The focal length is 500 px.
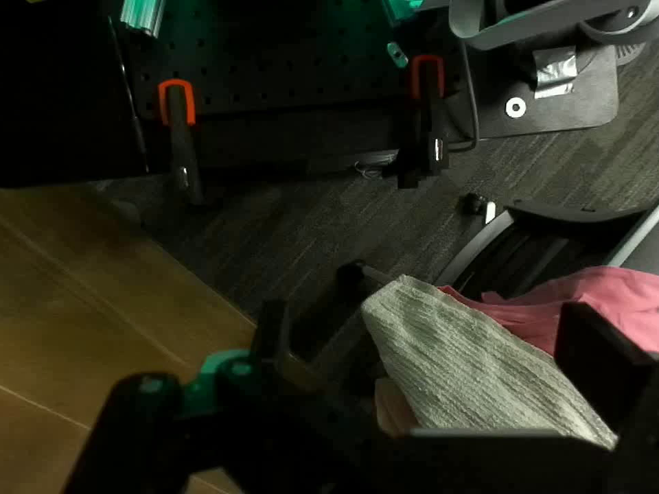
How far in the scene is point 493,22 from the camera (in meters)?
0.372

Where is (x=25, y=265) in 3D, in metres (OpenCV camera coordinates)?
(-0.430, 0.027, 0.712)

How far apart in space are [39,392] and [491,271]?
0.730 meters

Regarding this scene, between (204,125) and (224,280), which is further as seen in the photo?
(224,280)

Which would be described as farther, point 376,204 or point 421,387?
point 376,204

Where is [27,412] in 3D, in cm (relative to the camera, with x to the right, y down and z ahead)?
(-28.0, 15.3, 46.6)

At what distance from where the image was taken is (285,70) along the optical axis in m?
0.458

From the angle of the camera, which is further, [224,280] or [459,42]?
[224,280]

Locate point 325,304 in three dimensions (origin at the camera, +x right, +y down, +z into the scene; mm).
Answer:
(-14, 171, 1501)

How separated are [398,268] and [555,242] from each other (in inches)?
26.95

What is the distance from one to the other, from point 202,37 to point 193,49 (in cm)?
1.3

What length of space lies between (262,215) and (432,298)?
3.372ft

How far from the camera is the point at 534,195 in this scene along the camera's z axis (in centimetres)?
153.2

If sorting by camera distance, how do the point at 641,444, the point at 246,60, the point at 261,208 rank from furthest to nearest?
the point at 261,208
the point at 246,60
the point at 641,444

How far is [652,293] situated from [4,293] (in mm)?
784

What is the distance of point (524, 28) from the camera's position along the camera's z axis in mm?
339

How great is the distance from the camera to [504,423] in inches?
15.03

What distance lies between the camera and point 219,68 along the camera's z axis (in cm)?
45.5

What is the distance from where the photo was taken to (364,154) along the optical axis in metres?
0.488

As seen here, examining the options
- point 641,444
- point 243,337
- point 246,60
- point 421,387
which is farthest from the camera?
point 243,337

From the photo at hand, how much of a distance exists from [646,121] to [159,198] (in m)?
1.480

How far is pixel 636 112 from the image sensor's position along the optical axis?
5.043ft

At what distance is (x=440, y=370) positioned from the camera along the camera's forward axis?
0.423 metres
